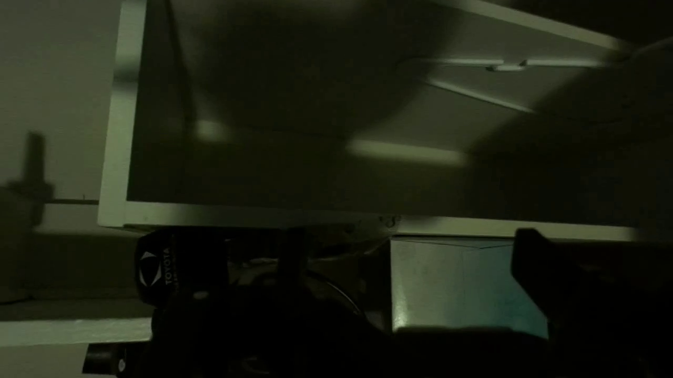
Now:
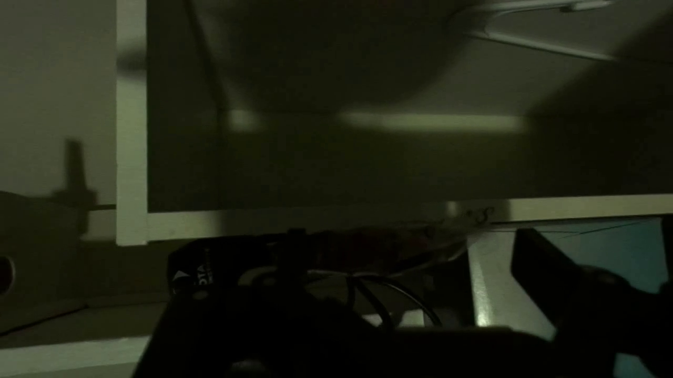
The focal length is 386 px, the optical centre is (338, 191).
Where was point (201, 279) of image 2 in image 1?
[165, 259]
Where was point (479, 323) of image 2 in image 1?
[395, 316]
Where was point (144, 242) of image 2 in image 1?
[120, 225]
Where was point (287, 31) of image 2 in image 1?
[258, 58]
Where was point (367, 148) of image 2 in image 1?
[323, 167]
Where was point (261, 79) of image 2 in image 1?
[230, 96]
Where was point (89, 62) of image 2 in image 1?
[61, 61]
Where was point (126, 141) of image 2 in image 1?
[114, 140]
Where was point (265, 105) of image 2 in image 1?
[231, 119]
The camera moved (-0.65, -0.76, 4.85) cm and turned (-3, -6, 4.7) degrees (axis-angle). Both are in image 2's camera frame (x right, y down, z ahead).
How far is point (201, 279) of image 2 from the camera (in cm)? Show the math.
In image 1: (165, 259)
Lens distortion: small
Without the rotation = (165, 259) rotated by (3, 6, -4.7) degrees = (218, 248)
Disparity in y = 248 - 279 = -31 px
Pixels from centre = 248 - 191 = 57 px
Depth = (focal length * move down - pixels from centre * move ahead) / disparity = (386 * (-0.76) - 57 * 4.85) / (-31) = (-293.36 - 276.45) / (-31) = -569.81 / (-31) = 18.4 cm
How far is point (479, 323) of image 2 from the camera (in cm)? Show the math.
In image 1: (395, 316)
Lens distortion: small
Without the rotation = (395, 316) rotated by (3, 6, -4.7) degrees = (445, 290)
Disparity in x = 445 - 479 = -34 px
Pixels from centre = 445 - 338 = 107 px
Depth = (focal length * move right - pixels from centre * move ahead) / disparity = (386 * (-0.65) - 107 * 4.85) / (-34) = (-250.9 - 518.95) / (-34) = -769.85 / (-34) = 22.6 cm
